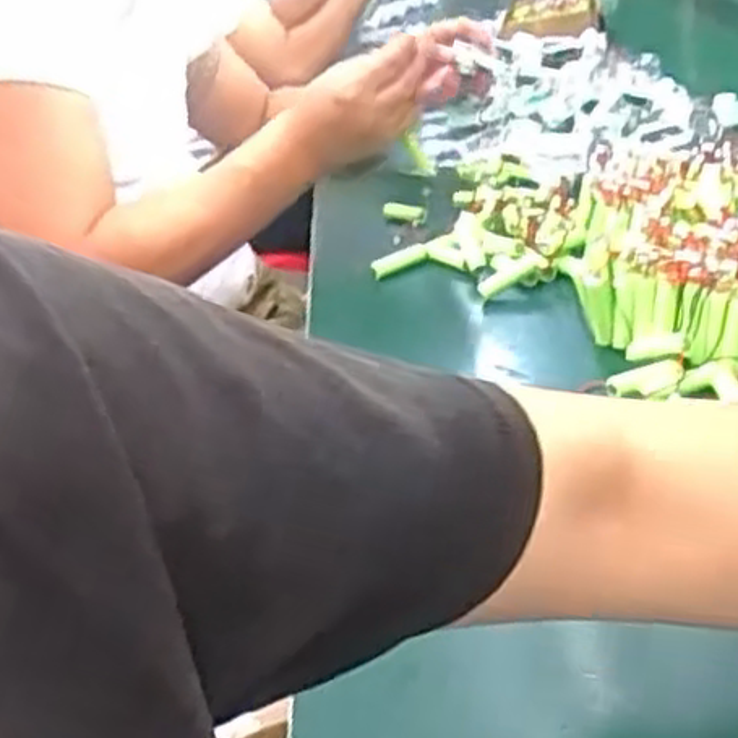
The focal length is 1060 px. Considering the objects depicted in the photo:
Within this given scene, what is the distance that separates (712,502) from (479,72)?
0.82m

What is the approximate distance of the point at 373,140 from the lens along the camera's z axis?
916 mm

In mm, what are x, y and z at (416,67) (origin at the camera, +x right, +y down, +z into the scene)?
(43, -259, 918)

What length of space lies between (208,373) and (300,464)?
0.108 ft

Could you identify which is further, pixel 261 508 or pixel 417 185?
pixel 417 185

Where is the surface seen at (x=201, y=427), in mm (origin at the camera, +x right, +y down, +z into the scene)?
(-38, 14, 255)

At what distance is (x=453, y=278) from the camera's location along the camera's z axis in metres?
0.87

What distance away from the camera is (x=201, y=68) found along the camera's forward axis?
1.23 meters

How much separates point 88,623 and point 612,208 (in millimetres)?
607

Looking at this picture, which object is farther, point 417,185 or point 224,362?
point 417,185

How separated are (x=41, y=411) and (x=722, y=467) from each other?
0.710 feet

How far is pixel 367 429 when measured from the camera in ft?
0.95

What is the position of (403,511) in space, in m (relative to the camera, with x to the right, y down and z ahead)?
(0.010, 0.040, 0.294)

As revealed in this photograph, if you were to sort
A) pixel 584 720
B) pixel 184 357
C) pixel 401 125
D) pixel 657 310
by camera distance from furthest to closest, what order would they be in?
1. pixel 401 125
2. pixel 657 310
3. pixel 584 720
4. pixel 184 357

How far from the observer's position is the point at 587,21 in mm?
1447

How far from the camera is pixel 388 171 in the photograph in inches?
44.26

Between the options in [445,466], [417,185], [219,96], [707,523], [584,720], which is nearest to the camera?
[445,466]

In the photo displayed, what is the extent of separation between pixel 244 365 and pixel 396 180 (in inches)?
33.42

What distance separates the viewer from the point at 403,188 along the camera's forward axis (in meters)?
1.07

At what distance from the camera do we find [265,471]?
26.8 cm

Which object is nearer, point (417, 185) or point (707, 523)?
point (707, 523)

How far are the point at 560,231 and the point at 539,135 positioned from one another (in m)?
0.28

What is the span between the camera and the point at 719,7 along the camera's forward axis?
5.538 ft
